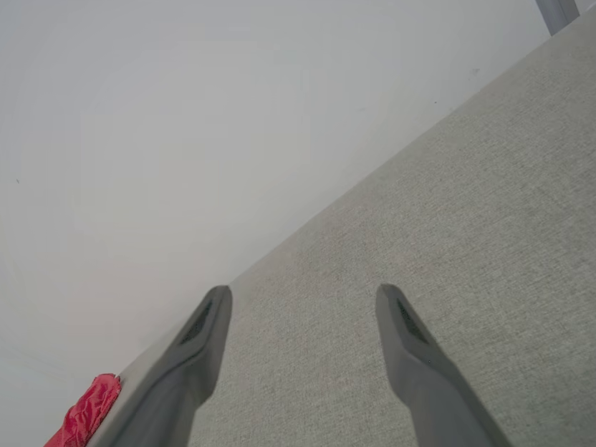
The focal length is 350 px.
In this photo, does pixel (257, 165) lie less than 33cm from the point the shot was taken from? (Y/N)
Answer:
N
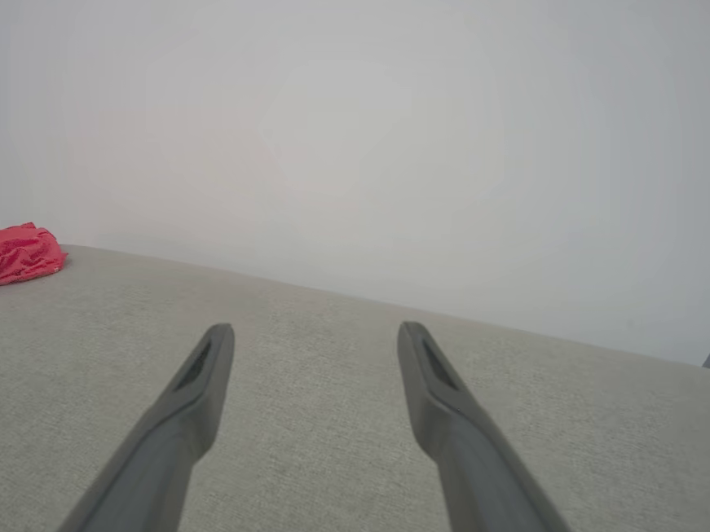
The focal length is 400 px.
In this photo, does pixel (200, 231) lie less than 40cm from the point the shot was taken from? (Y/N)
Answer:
N
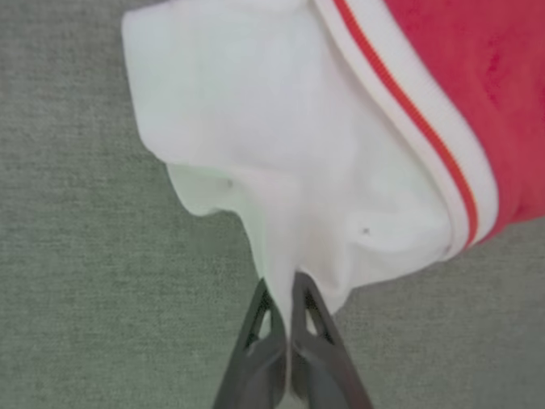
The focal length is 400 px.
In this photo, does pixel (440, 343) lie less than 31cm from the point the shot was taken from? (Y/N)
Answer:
Y
